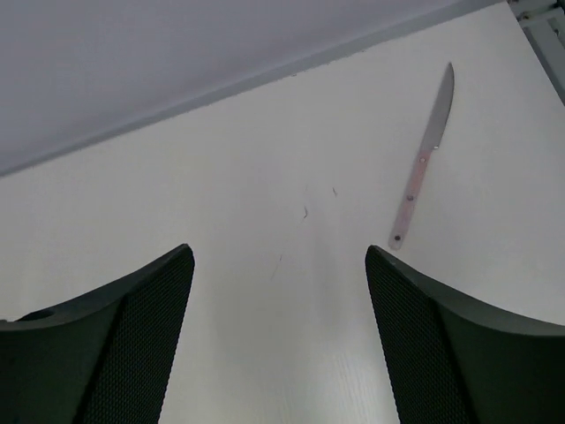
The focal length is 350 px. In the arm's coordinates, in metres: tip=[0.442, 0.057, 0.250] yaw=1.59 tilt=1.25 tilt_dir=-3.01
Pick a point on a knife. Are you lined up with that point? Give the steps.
Knife: pixel (442, 106)
Where the gripper would land if lowered vertically: (348, 304)
Offset right in the image ≈ 0.121 m
Offset up in the image ≈ 0.217 m
Image right, in the arm's axes = (cos(yaw), sin(yaw)) = (cos(1.59), sin(1.59)) = (-0.019, 1.000)
Image up, in the arm's axes = (-sin(yaw), cos(yaw)) = (-1.000, -0.019)
Move = offset right * image right + offset up * image up = 0.121 * (-0.019, 1.000) + 0.217 * (-1.000, -0.019) = (-0.219, 0.117) m
Target = tip + move = (0.442, 0.057) + (-0.219, 0.117) = (0.223, 0.174) m
Distance to move = sqrt((-0.219)^2 + 0.117^2) = 0.248 m
Lined up (within 0.02 m)? 0.248 >= 0.02, so no
